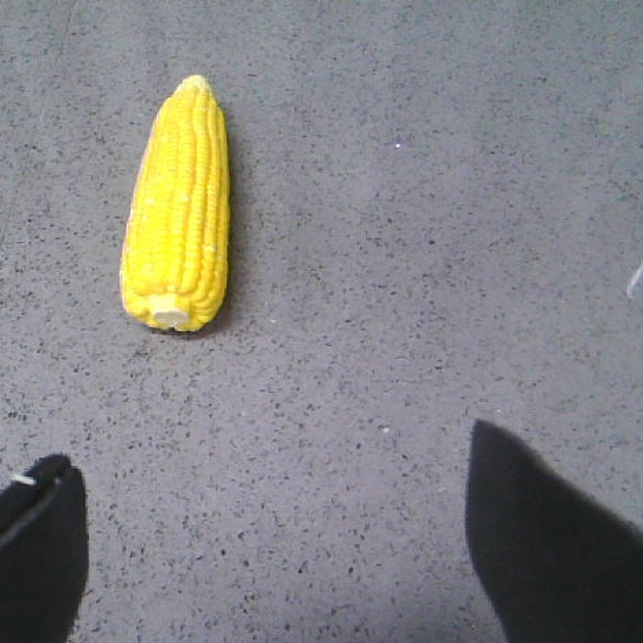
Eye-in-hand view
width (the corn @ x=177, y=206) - 5cm
